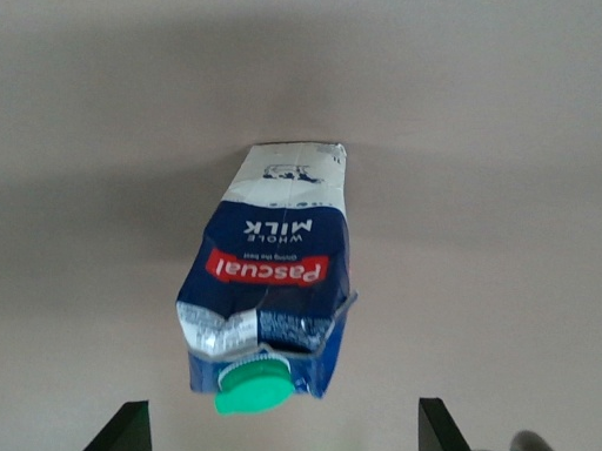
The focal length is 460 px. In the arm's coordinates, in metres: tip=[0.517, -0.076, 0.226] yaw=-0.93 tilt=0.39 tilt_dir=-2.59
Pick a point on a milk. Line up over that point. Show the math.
Milk: at (272, 298)
Where the gripper would land: (289, 354)
Offset right in the image ≈ -0.007 m
Offset up in the image ≈ 0.020 m
Image right, in the arm's axes = (cos(yaw), sin(yaw)) = (cos(-0.93), sin(-0.93)) = (0.598, -0.802)
Image up, in the arm's axes = (-sin(yaw), cos(yaw)) = (0.802, 0.598)
Move = offset right × image right + offset up × image up = -0.007 × (0.598, -0.802) + 0.020 × (0.802, 0.598) = (0.012, 0.018) m
Target = tip + move = (0.517, -0.076) + (0.012, 0.018) = (0.529, -0.058) m
Distance to move = √(0.012² + 0.018²) = 0.022 m
Lined up before moving (within 0.02 m)? 0.022 ≥ 0.02, so no
